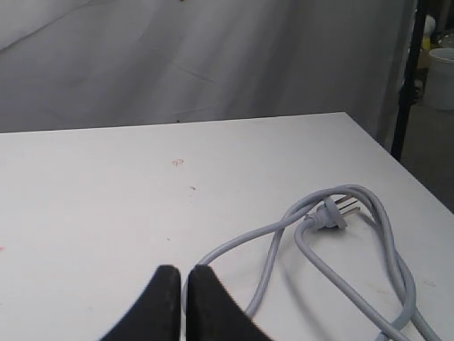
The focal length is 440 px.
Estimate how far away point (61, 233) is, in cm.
45.4
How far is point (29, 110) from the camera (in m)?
0.933
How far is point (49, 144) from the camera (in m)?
0.633
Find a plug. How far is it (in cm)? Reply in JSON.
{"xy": [331, 215], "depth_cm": 41.8}
